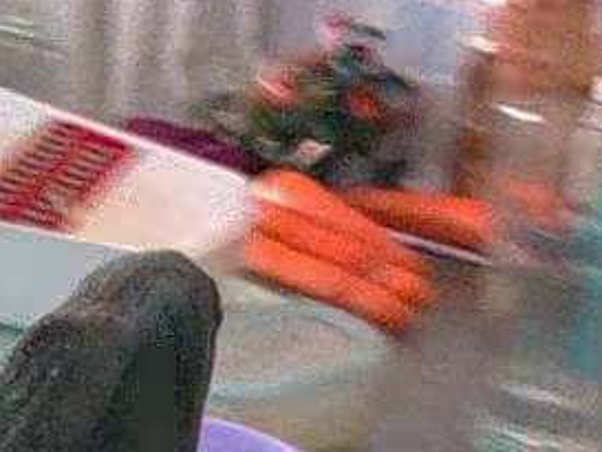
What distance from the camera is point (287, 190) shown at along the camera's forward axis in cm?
59.6

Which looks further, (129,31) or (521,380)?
(129,31)

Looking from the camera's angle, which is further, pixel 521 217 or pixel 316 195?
pixel 316 195

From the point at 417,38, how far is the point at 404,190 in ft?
0.41

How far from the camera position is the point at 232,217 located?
1.363ft

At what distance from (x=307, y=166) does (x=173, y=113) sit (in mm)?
337

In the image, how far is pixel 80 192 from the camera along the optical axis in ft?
1.39

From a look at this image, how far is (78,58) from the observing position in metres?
1.05

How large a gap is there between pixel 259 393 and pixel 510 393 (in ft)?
0.37

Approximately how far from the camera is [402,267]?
1.694 ft

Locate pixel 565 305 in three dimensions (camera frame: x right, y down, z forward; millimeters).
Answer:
(108, 32, 356)

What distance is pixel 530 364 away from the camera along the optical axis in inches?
14.37

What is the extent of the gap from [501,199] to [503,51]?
30.9 cm

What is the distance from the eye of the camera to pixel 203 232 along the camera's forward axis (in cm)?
40.4

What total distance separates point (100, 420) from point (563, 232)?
30.7cm

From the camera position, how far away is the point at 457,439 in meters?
0.38

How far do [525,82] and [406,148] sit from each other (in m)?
0.11

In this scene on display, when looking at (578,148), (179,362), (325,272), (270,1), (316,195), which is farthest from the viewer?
(270,1)

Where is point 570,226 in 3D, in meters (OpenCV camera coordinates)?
(0.107, 0.000, 0.349)

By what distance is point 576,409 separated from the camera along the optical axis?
36.2cm

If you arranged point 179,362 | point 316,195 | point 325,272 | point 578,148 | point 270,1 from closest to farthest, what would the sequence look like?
1. point 179,362
2. point 578,148
3. point 325,272
4. point 316,195
5. point 270,1

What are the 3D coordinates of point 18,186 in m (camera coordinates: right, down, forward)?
(-0.126, -0.017, 0.425)
